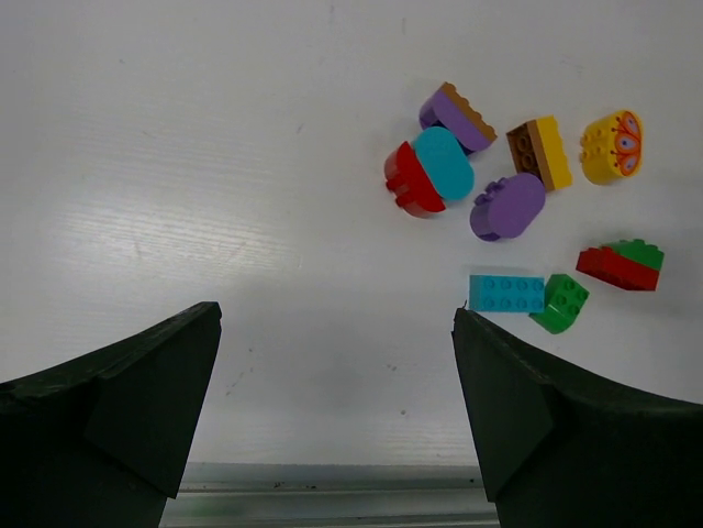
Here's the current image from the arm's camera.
Scanning the photo from the right edge inward, does the cyan rectangular studded brick near (491, 292) show up earlier than the red studded plastic brick near (599, 263)? no
Shifting my gaze from the cyan rectangular studded brick near (491, 292) to the red studded plastic brick near (599, 263) in this shot, do my eyes move left or right? right
After a top-bottom mirror of this image, would the green brick near (565, 296) sit in the left or right half? right
